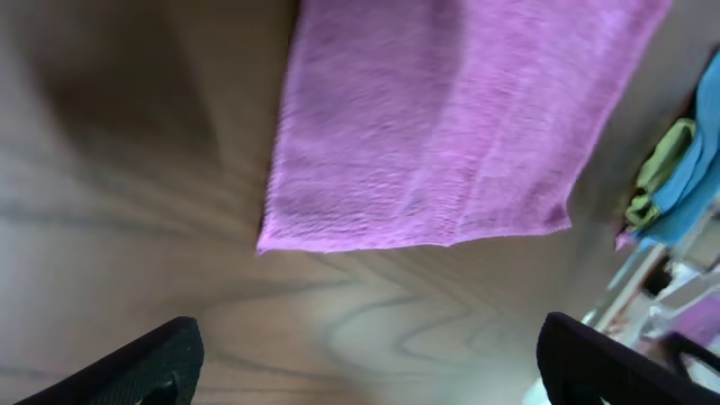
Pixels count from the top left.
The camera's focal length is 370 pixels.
**Question:** Does the spot at column 669, row 290 lie farther from the camera than the spot at column 327, row 350?
**Answer:** yes

**Question:** I'm wondering how far the spot at column 601, row 101 is from the spot at column 72, row 73. Tell me briefly.
**Answer:** Straight line: 13.0 inches.

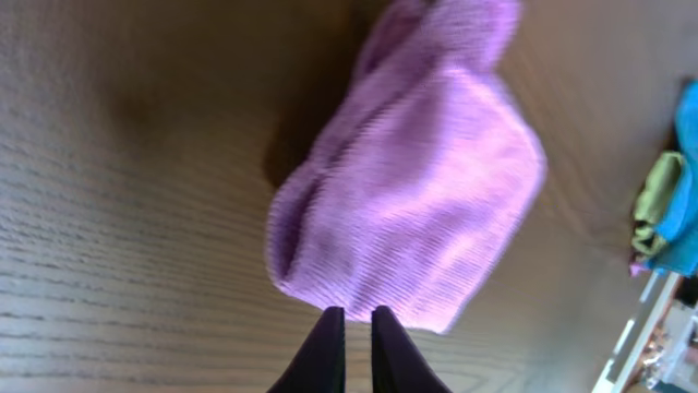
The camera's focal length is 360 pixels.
**Question:** Does the spot at column 36, row 43 lie farther from the camera than the spot at column 524, row 177?
**Answer:** no

**Question:** I'm wondering how far the spot at column 432, row 227 is from the spot at column 36, row 43. Tell me briefly.
**Answer:** Straight line: 5.8 inches.

